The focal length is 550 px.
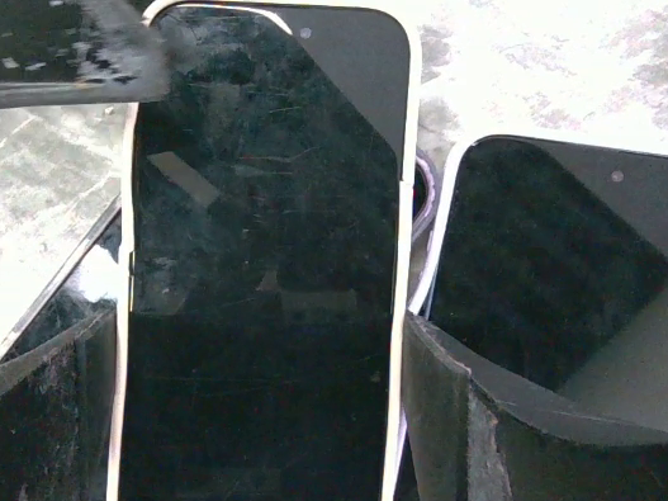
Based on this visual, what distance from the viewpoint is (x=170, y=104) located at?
0.143m

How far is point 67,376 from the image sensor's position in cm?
10.3

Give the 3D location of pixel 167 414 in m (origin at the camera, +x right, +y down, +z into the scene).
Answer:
(-0.044, 0.043, 0.141)

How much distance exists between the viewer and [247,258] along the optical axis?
144mm

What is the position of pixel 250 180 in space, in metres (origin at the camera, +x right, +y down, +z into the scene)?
(-0.022, -0.018, 0.144)

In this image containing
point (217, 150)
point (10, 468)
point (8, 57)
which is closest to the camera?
point (10, 468)

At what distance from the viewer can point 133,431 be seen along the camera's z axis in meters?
0.140

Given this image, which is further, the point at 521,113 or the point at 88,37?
the point at 521,113

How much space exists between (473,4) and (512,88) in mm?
28

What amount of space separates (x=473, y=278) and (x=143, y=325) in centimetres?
9.4

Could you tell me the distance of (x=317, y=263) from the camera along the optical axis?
0.476 feet

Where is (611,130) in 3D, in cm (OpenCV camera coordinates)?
(8.0, -3.5, 16.6)

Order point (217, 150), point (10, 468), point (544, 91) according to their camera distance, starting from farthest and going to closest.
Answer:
point (544, 91)
point (217, 150)
point (10, 468)

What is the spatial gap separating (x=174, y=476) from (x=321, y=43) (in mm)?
120

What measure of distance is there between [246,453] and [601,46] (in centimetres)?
15.2

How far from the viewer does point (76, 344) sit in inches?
4.34

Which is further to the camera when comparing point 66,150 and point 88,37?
point 66,150

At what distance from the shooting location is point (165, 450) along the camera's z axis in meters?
0.141

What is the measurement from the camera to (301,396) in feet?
0.472

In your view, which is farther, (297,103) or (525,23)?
(525,23)

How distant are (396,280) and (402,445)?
52mm

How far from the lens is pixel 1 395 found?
3.22 inches

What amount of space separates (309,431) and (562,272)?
8.5 centimetres
